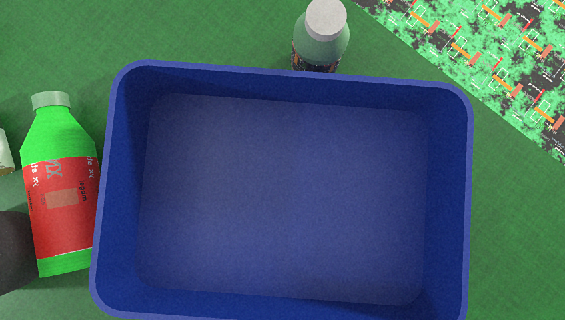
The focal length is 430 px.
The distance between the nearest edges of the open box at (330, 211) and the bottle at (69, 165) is 6 mm.
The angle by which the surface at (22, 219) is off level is 88 degrees.
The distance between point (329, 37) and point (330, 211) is 167 mm.
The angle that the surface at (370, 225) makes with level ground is 0 degrees.
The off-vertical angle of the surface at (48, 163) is 82 degrees.
